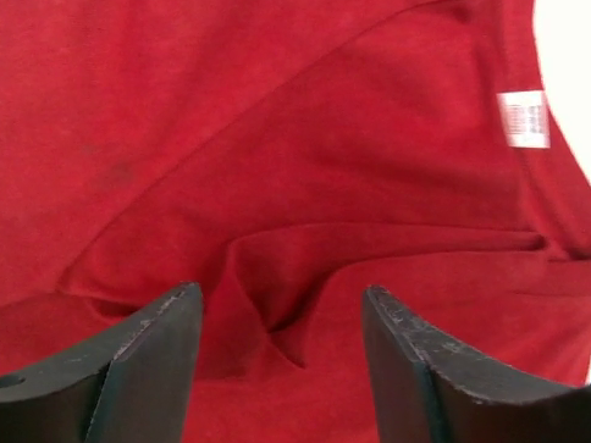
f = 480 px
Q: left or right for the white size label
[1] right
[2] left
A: [1] right
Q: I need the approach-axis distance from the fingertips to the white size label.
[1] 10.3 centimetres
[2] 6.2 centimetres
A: [1] 10.3 centimetres
